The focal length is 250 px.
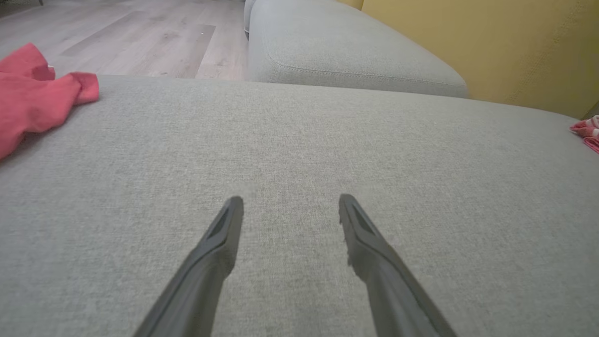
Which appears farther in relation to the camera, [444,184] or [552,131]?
[552,131]

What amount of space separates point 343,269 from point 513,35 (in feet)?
2.56

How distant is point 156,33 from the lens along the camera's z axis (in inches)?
66.94

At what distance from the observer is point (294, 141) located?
0.769ft

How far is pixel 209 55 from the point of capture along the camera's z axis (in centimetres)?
150.5

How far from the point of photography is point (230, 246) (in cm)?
8.2

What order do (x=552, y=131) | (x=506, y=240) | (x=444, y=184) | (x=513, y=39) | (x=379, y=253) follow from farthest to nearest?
(x=513, y=39)
(x=552, y=131)
(x=444, y=184)
(x=506, y=240)
(x=379, y=253)

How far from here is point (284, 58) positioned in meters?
0.58

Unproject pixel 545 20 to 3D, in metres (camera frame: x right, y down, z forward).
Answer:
(0.545, -0.328, 0.546)

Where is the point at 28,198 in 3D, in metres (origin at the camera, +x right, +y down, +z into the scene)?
(-0.182, 0.019, 0.149)

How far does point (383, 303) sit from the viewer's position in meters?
0.06

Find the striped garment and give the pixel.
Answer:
(595, 133)

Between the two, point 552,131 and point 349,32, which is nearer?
point 552,131

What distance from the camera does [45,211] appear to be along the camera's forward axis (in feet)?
0.47

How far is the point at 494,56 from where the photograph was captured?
65.4 centimetres

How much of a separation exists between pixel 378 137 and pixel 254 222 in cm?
16.4

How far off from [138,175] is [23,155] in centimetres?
10.0

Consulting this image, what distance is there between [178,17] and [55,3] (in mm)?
1130
